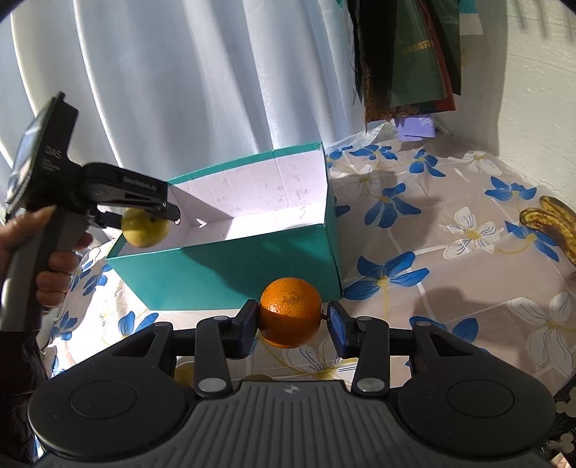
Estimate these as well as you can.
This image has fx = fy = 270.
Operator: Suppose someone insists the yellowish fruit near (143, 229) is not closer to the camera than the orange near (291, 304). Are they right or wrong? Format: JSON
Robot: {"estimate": "right"}
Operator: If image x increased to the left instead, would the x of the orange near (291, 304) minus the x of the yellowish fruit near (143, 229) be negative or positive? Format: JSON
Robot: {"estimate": "negative"}
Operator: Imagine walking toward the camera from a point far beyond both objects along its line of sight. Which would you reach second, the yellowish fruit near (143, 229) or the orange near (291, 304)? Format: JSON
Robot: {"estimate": "the orange"}
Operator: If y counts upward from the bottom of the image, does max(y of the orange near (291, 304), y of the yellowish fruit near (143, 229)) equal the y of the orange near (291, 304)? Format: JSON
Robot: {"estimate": "no"}
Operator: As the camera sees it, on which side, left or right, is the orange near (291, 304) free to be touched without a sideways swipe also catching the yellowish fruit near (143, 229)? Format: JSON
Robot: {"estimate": "right"}
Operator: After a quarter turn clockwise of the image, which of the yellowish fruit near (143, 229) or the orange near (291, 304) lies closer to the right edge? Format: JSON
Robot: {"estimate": "the yellowish fruit"}
